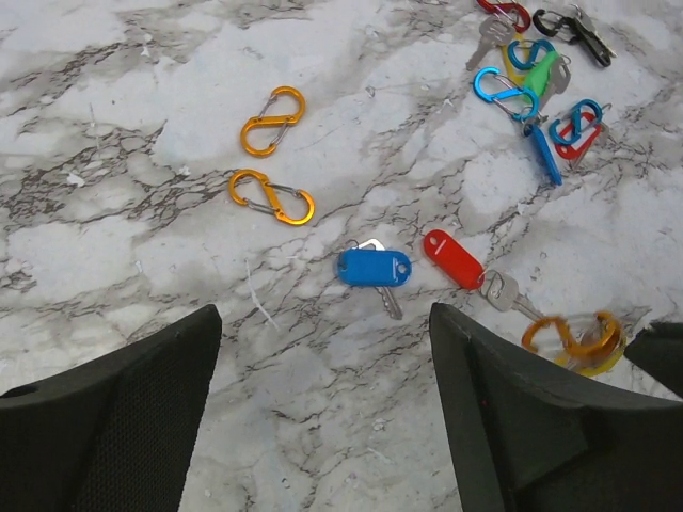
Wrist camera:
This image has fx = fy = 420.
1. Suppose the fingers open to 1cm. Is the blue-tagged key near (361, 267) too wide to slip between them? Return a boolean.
true
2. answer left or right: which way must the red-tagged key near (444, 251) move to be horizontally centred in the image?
left
